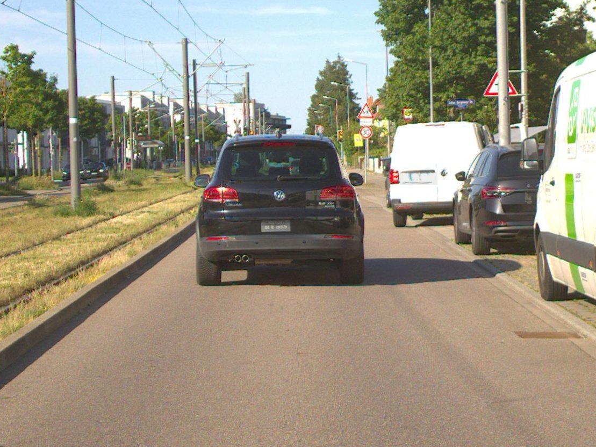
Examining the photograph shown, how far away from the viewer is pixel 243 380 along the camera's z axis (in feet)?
40.3

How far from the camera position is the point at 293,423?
10266 mm

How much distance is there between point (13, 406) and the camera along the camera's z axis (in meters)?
10.9

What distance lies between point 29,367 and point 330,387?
90.5 inches

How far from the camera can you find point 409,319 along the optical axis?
16336 millimetres

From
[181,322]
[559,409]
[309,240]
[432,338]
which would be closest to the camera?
[559,409]

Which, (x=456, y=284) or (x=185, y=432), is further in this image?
(x=456, y=284)

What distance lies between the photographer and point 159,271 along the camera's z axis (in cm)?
2311

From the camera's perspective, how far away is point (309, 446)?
9.62 meters

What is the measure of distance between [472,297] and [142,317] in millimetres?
3640

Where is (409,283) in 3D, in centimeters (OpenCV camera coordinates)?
(123, 67, 2038)

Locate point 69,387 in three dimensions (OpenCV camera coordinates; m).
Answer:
(-1.47, 1.04, 11.86)

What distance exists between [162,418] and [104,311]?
680 cm

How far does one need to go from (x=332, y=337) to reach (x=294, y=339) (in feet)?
1.39

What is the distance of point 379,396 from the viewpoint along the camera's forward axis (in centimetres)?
1136

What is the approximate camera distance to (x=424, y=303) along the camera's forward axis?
17.9m

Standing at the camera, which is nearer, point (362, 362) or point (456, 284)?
point (362, 362)

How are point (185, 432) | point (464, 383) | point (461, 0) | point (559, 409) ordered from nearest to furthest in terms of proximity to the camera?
point (185, 432) → point (559, 409) → point (464, 383) → point (461, 0)

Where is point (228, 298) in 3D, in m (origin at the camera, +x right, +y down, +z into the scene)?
(-0.70, 0.75, 18.54)

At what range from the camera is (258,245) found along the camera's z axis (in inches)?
750

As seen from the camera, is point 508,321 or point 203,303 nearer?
point 508,321

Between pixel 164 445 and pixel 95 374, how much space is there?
117 inches

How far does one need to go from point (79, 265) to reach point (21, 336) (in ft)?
30.8
